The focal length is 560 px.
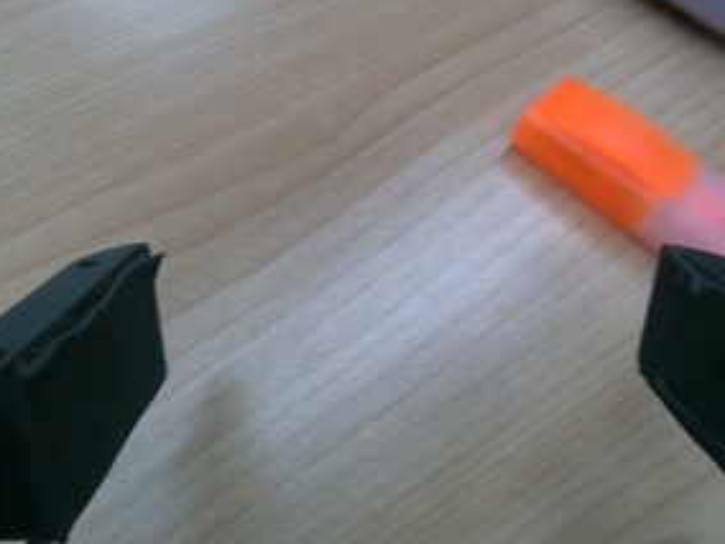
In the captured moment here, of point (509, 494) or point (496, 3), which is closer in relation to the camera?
point (509, 494)

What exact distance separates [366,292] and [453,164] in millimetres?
44

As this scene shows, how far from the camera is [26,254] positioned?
13.3 cm

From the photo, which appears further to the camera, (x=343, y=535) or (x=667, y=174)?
(x=667, y=174)

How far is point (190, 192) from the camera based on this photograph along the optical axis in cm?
14.2

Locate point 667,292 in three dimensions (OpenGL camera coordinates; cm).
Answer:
(4.9, -0.3, -8.8)

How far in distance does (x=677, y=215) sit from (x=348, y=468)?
94mm

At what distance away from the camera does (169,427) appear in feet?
0.381

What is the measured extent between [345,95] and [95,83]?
0.071 meters

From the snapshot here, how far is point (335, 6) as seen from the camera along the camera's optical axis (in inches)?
6.86

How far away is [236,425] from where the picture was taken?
0.382 ft

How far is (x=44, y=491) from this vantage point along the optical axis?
0.066 m

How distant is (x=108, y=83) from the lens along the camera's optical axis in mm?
158

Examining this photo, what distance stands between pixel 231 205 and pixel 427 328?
5.8 cm

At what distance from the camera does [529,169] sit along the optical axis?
148 millimetres

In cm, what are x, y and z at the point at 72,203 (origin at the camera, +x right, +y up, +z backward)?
(-7.3, 1.7, -14.0)

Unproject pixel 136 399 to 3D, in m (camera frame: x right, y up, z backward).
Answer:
(-0.036, -0.021, -0.089)

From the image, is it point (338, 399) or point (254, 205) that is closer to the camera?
point (338, 399)

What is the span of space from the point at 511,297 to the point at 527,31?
0.091 metres

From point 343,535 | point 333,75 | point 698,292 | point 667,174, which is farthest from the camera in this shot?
point 333,75

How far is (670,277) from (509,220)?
56mm

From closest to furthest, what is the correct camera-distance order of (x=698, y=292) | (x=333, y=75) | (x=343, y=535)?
(x=698, y=292) → (x=343, y=535) → (x=333, y=75)

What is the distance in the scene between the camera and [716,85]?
0.534 feet
